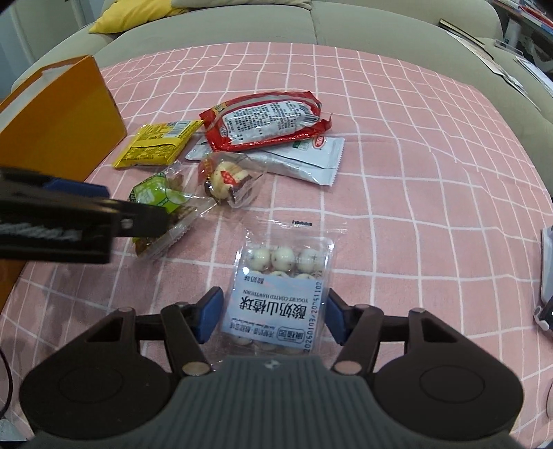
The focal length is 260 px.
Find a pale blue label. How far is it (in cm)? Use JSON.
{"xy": [269, 309], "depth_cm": 12.6}
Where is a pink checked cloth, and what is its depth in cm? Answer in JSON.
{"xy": [440, 197], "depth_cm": 19.4}
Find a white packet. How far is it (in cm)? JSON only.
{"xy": [311, 159], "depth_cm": 20.9}
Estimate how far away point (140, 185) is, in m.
0.161
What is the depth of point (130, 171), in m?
0.222
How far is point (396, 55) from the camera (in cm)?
37.4
